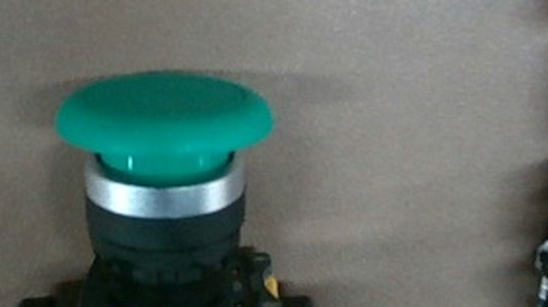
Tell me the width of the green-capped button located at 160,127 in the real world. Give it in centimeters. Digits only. 3.7
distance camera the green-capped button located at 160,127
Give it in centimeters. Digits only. 12.5
